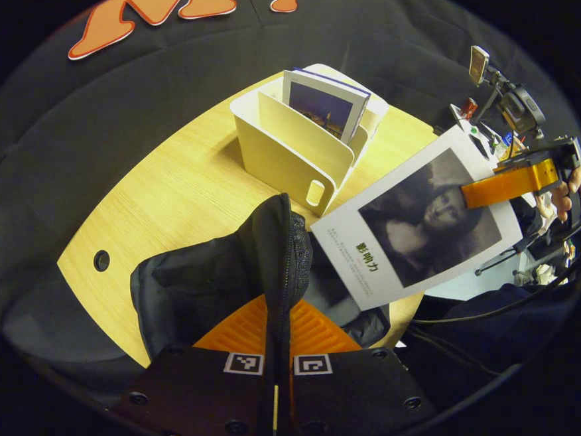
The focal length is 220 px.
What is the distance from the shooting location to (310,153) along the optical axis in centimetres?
40.4

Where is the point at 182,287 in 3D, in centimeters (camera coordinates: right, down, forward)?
(-16.4, 12.4, 28.1)

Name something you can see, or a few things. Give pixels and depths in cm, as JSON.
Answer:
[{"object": "black schoolbag", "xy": [211, 283], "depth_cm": 29.7}, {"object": "wooden bench", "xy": [172, 190], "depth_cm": 42.6}]

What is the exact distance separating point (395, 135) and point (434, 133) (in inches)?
8.76

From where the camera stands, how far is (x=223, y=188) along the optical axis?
435mm

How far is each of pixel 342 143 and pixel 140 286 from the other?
0.424m

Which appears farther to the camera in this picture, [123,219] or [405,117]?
[405,117]

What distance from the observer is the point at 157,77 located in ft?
0.960

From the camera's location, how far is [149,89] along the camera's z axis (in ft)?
0.995

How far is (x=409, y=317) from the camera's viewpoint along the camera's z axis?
1.113 feet

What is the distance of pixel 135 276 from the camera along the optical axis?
26.4 cm

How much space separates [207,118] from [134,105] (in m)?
0.252

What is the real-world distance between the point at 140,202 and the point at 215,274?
29.3 centimetres

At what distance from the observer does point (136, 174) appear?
0.437 m

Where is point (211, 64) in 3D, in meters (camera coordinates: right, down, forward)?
(-0.197, -0.456, 0.389)

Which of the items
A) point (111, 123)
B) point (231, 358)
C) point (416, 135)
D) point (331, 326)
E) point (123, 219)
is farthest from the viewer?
point (416, 135)

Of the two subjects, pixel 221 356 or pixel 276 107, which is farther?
pixel 276 107

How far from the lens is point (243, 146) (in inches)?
14.58
